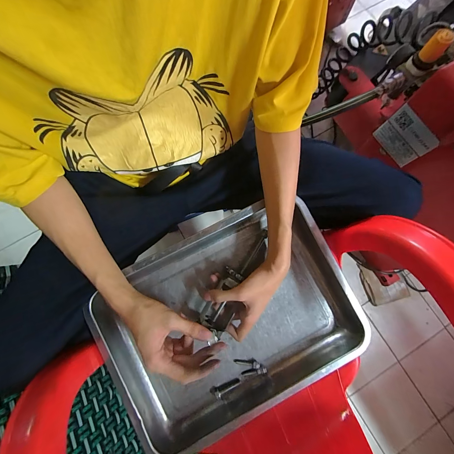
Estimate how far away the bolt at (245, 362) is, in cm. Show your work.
Edge pixels: (234, 359), (260, 366)
Actual size ≈ 4.6 cm
Size in pixels = √((260 − 234)² + (366 − 359)²) = 27 px
Focal length ≈ 230 px
Depth = focal length × actual size / size in pixels = 230 × 4.6 / 27 = 39.2 cm
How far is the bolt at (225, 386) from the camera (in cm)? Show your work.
Edge pixels: (214, 395), (238, 377)
Actual size ≈ 5.0 cm
Size in pixels = √((238 − 214)² + (395 − 377)²) = 30 px
Depth = focal length × actual size / size in pixels = 230 × 5.0 / 30 = 38.3 cm
